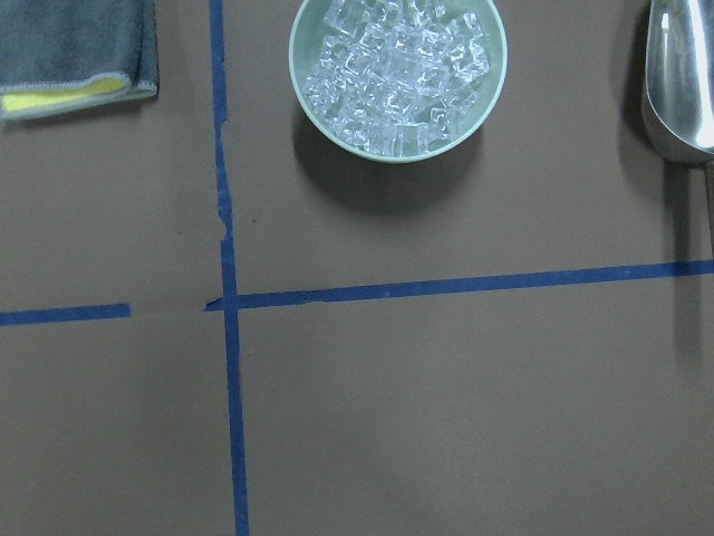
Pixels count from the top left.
How far is the surface at (11,238) to the surface at (121,431)?
A. 16cm
B. 26cm
A
How far is the surface at (449,140) from where the picture was taken?
A. 33cm
B. 72cm
C. 15cm
A
Please estimate how far the surface at (71,223) lies from the surface at (449,140).
A. 15cm
B. 27cm
B
